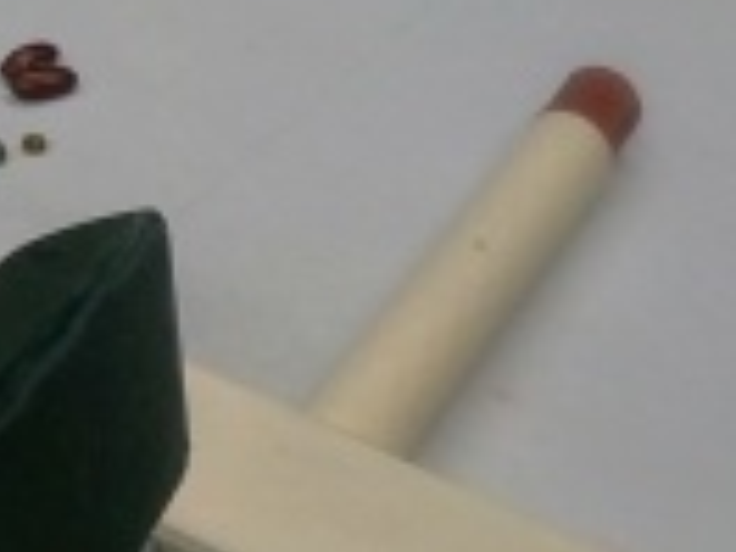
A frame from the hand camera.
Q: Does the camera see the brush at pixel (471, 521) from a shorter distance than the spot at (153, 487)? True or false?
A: false
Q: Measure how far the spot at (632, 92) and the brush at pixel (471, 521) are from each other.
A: They're about 15.1 cm apart.
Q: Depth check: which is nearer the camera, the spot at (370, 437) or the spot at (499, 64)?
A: The spot at (370, 437), I think.
